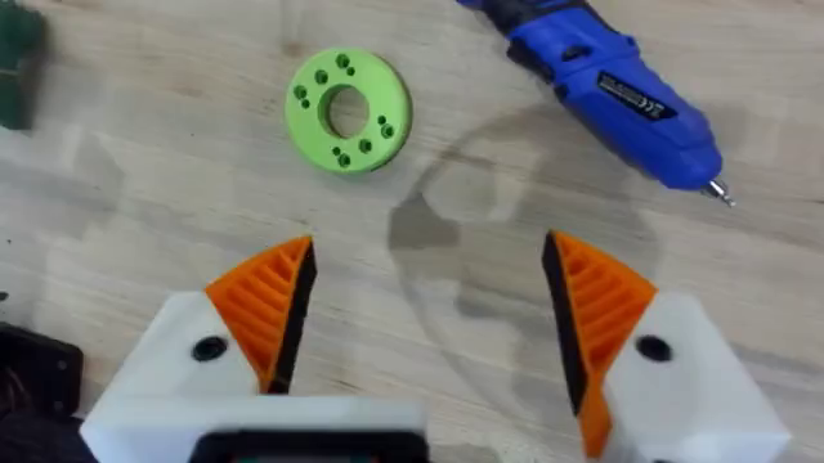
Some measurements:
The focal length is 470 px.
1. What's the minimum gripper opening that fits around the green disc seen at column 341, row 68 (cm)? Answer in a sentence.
The width of the green disc seen at column 341, row 68 is 9.2 centimeters.
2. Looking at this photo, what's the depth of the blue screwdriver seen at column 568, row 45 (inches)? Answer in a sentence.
The camera sees the blue screwdriver seen at column 568, row 45 at a depth of 11.3 inches.
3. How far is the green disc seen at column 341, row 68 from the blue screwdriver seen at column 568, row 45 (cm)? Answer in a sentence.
The distance of the green disc seen at column 341, row 68 from the blue screwdriver seen at column 568, row 45 is about 15.1 centimeters.
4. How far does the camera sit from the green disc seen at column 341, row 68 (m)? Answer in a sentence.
Along the camera's viewing axis, the green disc seen at column 341, row 68 is 0.329 meters out.
